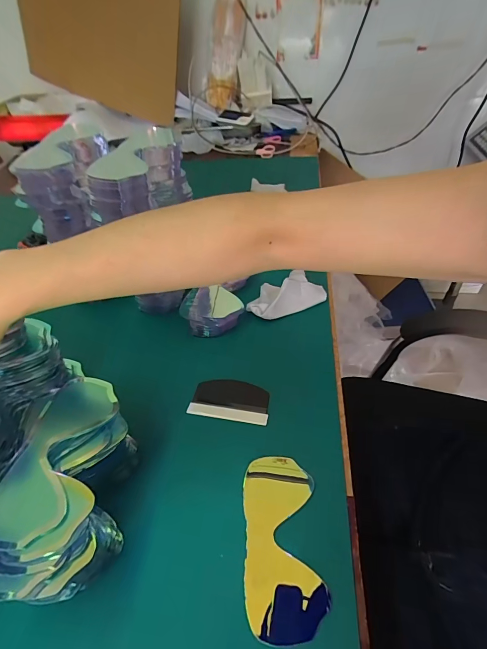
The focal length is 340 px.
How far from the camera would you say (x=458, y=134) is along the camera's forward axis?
3.452 ft

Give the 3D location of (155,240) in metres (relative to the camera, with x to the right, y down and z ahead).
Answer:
(-0.063, -0.060, 0.242)

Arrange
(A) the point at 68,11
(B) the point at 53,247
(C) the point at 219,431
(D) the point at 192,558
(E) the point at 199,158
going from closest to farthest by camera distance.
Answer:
(B) the point at 53,247 → (D) the point at 192,558 → (C) the point at 219,431 → (E) the point at 199,158 → (A) the point at 68,11

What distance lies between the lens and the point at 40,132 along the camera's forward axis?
3.091ft

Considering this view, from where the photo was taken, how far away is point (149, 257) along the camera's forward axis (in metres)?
0.249

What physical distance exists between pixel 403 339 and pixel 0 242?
0.827 metres

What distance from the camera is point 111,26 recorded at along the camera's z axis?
1.000 m

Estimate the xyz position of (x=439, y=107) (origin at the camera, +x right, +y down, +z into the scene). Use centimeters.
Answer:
(55.1, -60.9, 94.6)

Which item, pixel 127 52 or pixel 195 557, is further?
pixel 127 52

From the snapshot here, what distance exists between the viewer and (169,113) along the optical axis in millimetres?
1348

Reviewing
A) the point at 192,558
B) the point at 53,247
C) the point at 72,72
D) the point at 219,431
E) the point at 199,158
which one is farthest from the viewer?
the point at 72,72

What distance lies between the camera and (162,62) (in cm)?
108.8

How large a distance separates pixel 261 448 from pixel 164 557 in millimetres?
129

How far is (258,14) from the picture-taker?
910 millimetres

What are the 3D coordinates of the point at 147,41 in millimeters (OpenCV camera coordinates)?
(-290, -853, 1016)

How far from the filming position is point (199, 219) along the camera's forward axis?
0.239 meters

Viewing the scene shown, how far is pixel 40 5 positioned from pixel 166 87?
0.400 metres

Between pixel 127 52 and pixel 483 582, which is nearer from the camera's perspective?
pixel 483 582

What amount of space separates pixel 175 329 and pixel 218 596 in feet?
0.979

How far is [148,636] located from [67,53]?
1.563 metres

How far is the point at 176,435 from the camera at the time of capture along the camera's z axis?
371mm

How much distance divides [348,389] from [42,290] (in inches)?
20.89
